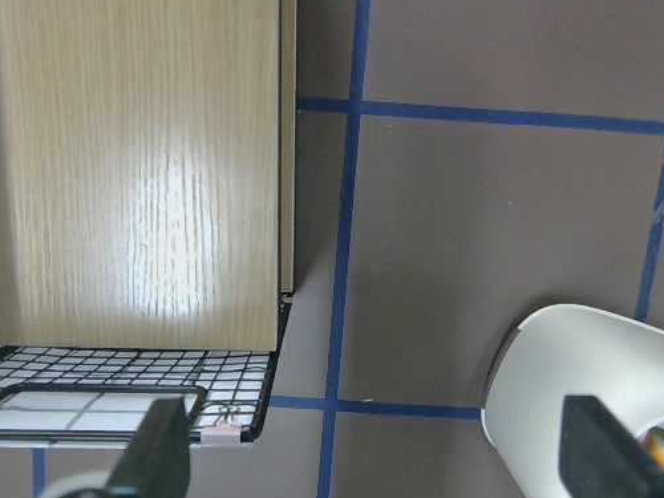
<question>How far does point <239, 104> lie from the point of view of this shot?</question>
<answer>15.3 inches</answer>
<question>Quick one: depth of point <430, 270>?</question>
<answer>19.0 inches</answer>
<question>Please tell me the depth of point <582, 186> as seen from the camera.</question>
<answer>18.9 inches</answer>
<question>Estimate depth: point <656, 252>.</question>
<answer>19.1 inches</answer>
<question>Has point <331, 44> got more than 8 inches of space between it and the camera? Return a boolean.</question>
<answer>true</answer>
<question>What depth would a depth sensor at the camera report for point <7, 466>?</question>
<answer>19.4 inches</answer>
<question>how far away is point <539, 355> from the camera in this shot</question>
<answer>17.2 inches</answer>
<question>How far is it from point <430, 270> over to point <239, 104>?</question>
<answer>7.8 inches</answer>
